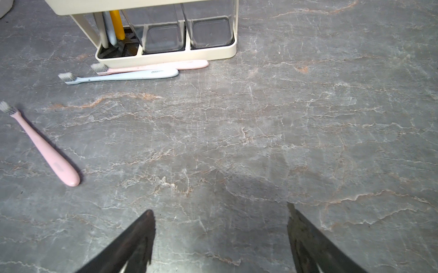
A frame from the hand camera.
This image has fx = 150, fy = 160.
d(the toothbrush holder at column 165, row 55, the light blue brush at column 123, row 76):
74 millimeters
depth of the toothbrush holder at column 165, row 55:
244 millimeters
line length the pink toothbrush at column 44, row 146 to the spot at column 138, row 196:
149 millimeters
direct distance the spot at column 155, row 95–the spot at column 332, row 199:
257 millimeters
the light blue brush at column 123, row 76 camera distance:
243 millimeters
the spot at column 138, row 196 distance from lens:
174 millimeters
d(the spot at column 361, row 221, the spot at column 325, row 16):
324 millimeters
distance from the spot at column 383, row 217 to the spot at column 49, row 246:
342 millimeters
